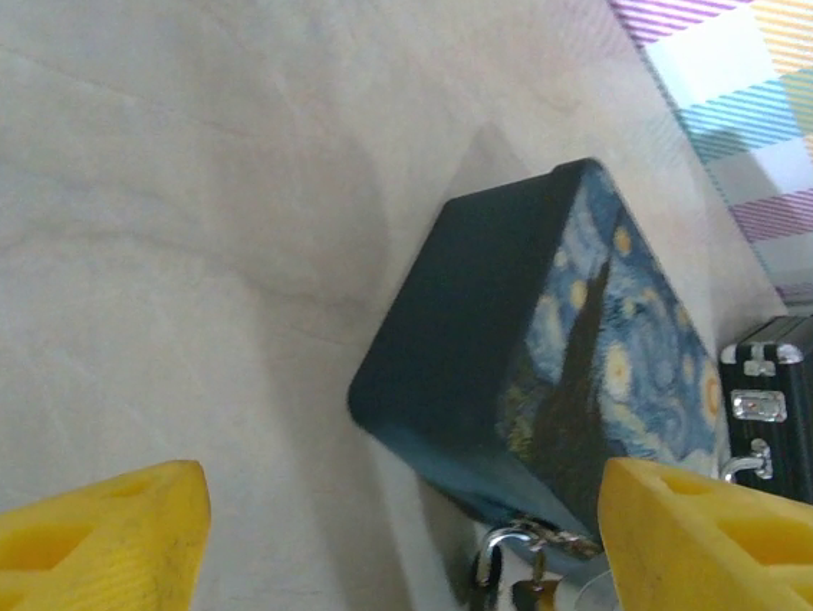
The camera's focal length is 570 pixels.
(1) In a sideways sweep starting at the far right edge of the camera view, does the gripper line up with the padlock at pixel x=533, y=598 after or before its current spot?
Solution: before
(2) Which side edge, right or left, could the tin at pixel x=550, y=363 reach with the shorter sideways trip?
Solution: right
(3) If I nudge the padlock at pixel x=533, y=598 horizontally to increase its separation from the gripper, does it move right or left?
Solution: right
